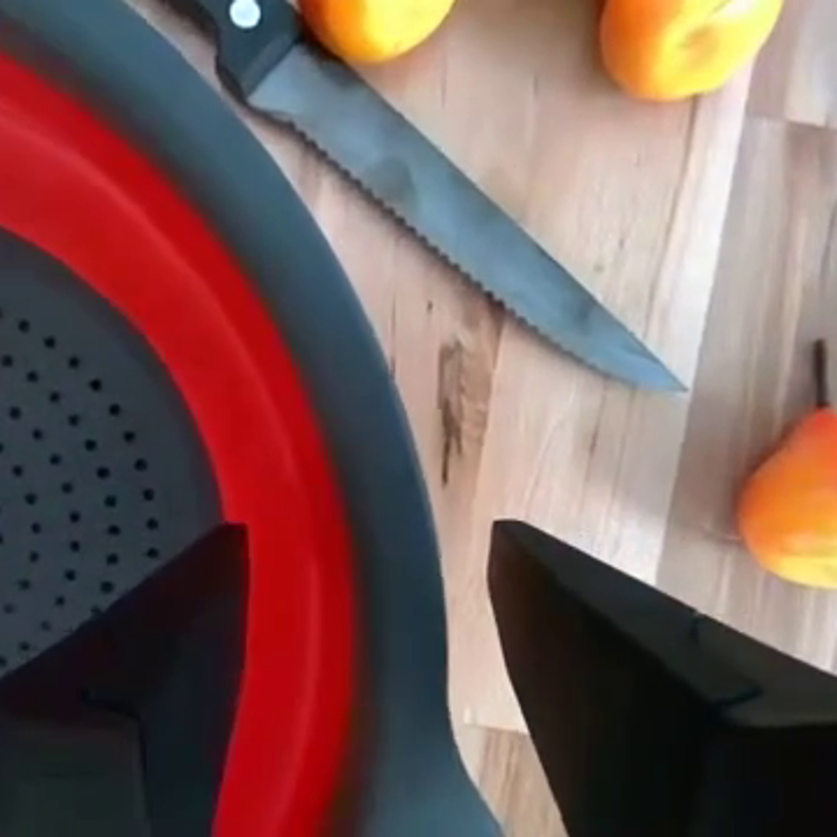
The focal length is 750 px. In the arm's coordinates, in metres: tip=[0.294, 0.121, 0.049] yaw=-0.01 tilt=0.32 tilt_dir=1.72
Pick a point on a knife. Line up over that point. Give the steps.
Knife: at (282, 73)
Going straight down, the gripper lands at: (373, 490)
Offset right in the image ≈ -0.019 m
Offset up in the image ≈ 0.088 m
Image right, in the arm's axes = (cos(yaw), sin(yaw)) = (cos(-0.01), sin(-0.01)) = (1.000, -0.010)
Image up, in the arm's axes = (-sin(yaw), cos(yaw)) = (0.010, 1.000)
Move = offset right · image right + offset up · image up = -0.019 · (1.000, -0.010) + 0.088 · (0.010, 1.000) = (-0.018, 0.088) m
Target = tip + move = (0.294, 0.121) + (-0.018, 0.088) = (0.276, 0.209) m
Length of the move = √((-0.018)² + 0.088²) = 0.090 m
Lined up before moving (within 0.02 m)? 0.090 ≥ 0.02, so no
